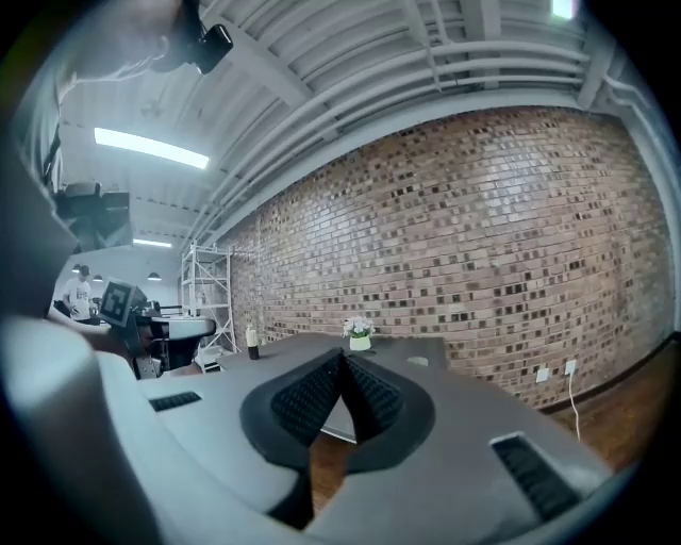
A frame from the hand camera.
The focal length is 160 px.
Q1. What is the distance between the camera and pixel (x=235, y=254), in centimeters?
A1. 228.6 centimeters

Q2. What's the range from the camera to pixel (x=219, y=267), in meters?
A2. 2.547 meters

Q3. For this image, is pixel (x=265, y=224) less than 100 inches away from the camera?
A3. Yes

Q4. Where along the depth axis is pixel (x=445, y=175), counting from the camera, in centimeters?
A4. 90.6 centimeters

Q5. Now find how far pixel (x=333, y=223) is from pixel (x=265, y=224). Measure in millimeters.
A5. 1051 millimeters

